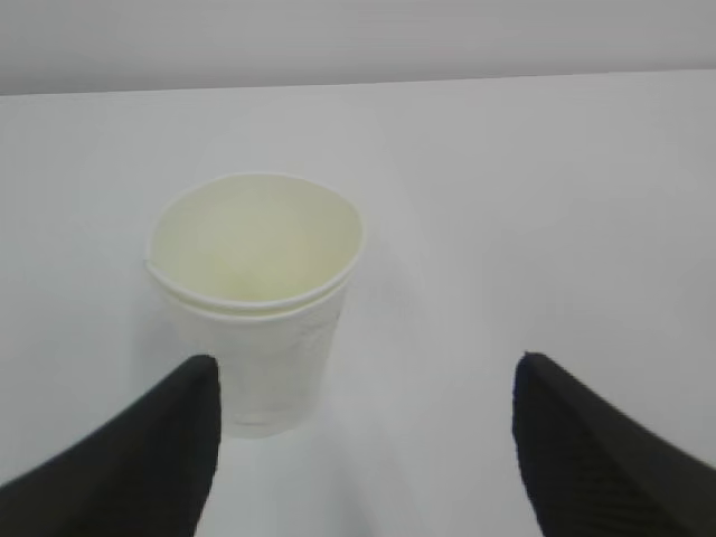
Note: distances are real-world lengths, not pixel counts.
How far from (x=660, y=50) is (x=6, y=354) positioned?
2.124 feet

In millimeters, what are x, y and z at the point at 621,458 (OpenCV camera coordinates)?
(37, 29, 77)

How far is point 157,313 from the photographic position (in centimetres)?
26.0

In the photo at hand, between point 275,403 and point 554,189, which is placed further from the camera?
point 554,189

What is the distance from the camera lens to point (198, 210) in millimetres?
201

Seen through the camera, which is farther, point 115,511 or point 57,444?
point 57,444

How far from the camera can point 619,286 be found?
311 mm

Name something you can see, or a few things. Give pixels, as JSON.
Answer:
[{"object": "paper cup", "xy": [256, 297]}]

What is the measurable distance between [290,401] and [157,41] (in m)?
0.351

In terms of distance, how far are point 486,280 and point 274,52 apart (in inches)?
11.41

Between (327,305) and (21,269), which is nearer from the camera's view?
(327,305)

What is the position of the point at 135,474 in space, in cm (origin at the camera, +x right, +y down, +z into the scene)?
(-3.1, 3.2, 7.9)

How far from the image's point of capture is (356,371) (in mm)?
247

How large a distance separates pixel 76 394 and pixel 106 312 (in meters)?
0.045

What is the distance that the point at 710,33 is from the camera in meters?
0.598

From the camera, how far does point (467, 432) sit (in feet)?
0.751

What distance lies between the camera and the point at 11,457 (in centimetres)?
20.0

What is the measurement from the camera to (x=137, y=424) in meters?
0.086
